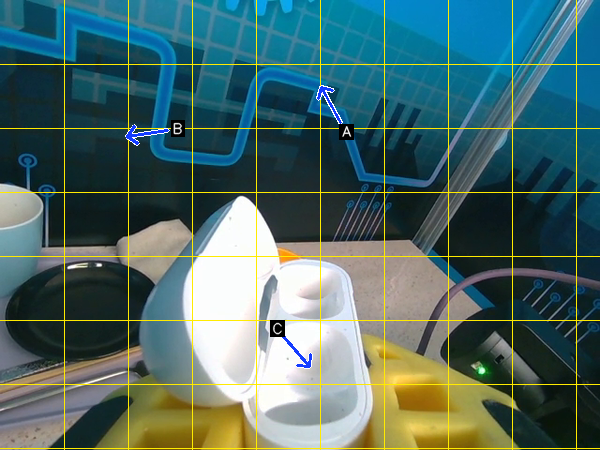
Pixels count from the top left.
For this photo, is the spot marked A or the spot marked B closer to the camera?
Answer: the spot marked B
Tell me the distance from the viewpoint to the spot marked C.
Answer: approximately 7.2 centimetres
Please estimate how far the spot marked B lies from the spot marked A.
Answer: approximately 27.9 centimetres
